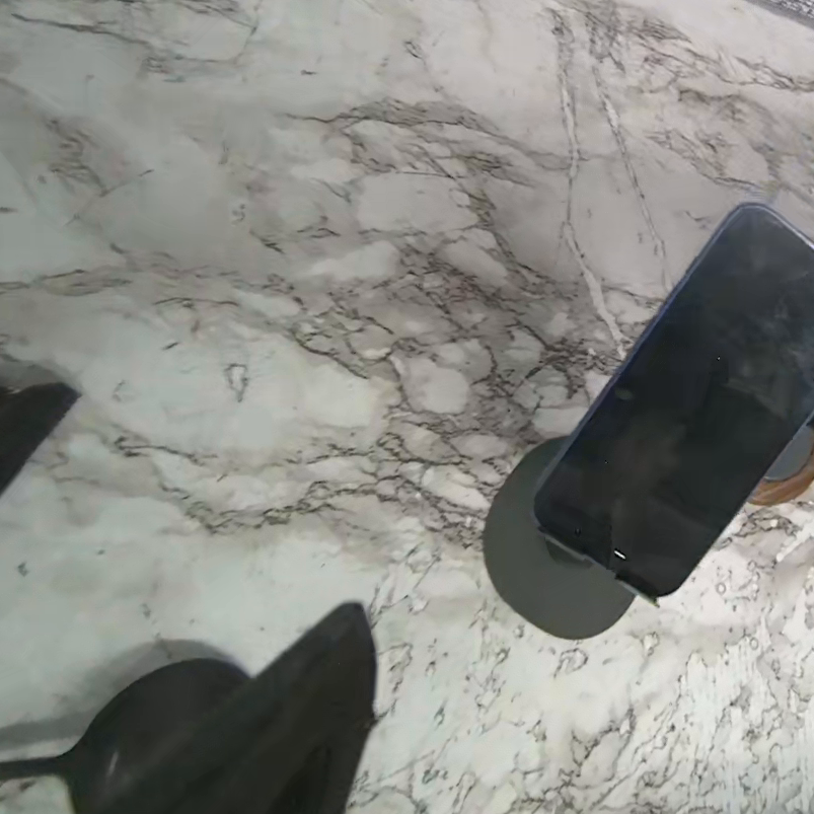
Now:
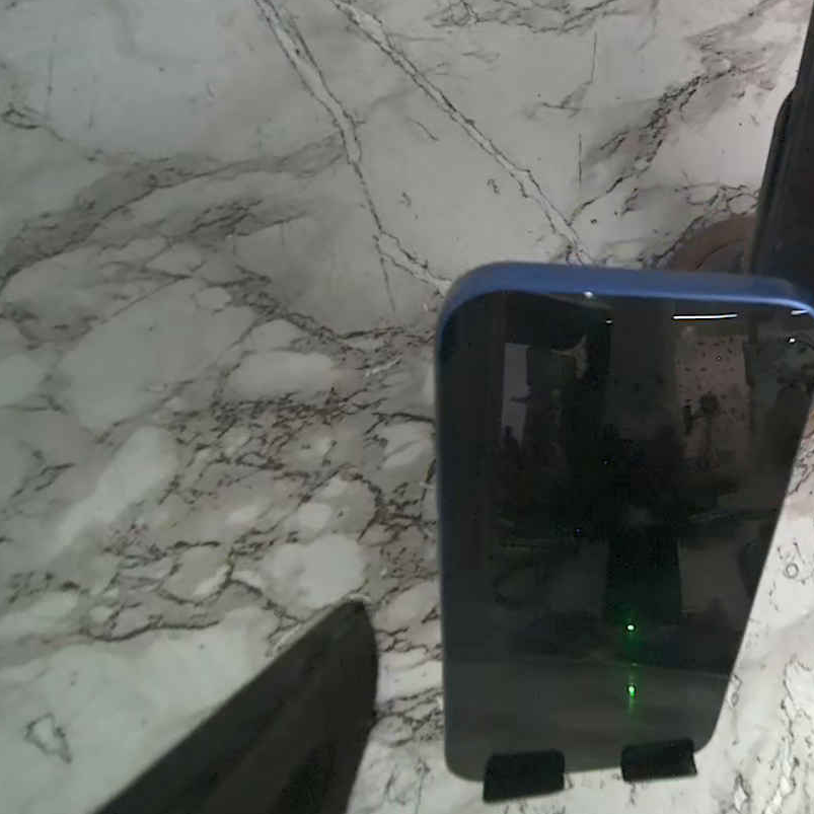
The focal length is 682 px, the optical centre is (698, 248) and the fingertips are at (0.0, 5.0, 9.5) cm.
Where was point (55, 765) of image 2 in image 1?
[230, 398]
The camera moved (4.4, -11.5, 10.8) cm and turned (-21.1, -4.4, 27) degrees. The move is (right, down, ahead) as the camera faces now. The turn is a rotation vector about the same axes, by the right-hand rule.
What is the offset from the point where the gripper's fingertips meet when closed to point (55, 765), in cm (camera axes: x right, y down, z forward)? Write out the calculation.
Match in image 1: (230, 398)
Lens distortion: small
Without the rotation = (230, 398) rotated by (21.1, 4.4, -27) degrees = (378, 317)
Disparity in y = 317 - 765 = -448 px
Pixels from centre = 317 - 248 = 69 px
Depth = (focal length * move down - pixels from centre * move ahead) / disparity = (682 * (-11.5) - 69 * 10.8) / (-448) = (-7843 - 745.2) / (-448) = -8588.2 / (-448) = 19.2 cm
Right of the camera ~ -18.2 cm
Down from the camera ~ 13.6 cm
Offset = (right, down, depth) - fingertips = (-18.2, 13.6, 19.2) - (0.0, 5.0, 9.5) = (-18.2, 8.6, 9.7) cm
Would the fingertips close on that exact spot? no
